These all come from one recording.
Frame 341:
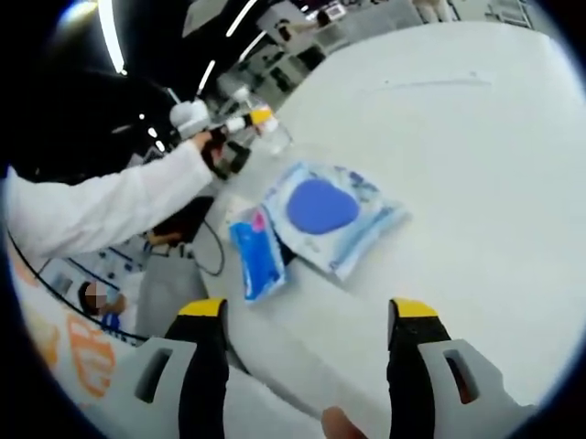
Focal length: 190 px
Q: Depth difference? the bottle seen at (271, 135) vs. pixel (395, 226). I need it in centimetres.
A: That's about 18.7 cm.
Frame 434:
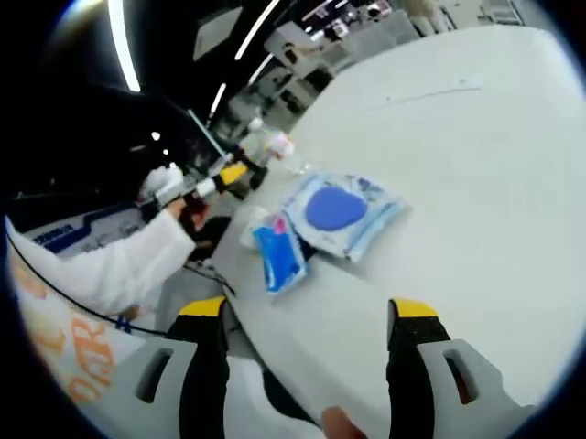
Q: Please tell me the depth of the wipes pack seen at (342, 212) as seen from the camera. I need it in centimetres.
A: It's about 26.8 cm away.
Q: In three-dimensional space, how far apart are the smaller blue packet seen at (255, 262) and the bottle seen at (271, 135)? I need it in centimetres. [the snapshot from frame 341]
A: About 26.0 cm.
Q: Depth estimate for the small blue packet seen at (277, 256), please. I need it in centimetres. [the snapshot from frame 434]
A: Around 29.4 cm.
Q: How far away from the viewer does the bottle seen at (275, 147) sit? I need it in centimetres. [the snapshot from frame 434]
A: Its depth is about 42.0 cm.
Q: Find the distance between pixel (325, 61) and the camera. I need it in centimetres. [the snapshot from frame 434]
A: I'd estimate 220.6 cm.
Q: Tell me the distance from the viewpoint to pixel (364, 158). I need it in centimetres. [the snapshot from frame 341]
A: It's roughly 26.5 cm from the lens.
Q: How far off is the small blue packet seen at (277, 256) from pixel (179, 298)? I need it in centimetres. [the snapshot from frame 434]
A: 34.9 cm or so.
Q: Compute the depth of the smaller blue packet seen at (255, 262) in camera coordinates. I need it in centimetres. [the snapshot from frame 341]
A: 25.3 cm from the camera.
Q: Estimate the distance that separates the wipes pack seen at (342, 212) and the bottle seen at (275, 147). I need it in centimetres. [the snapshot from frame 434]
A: Close to 24.3 cm.
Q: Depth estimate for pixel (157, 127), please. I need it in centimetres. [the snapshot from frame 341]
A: 283.8 cm.
